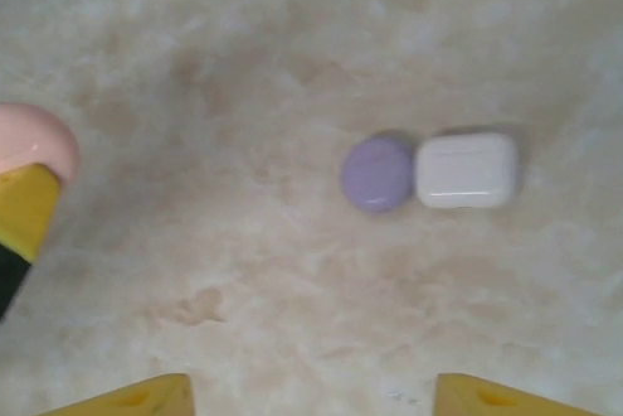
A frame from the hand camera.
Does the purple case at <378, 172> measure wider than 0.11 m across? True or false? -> False.
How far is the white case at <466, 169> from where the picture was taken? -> 0.29 m.
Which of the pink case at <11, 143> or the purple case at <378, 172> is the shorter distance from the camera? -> The pink case.
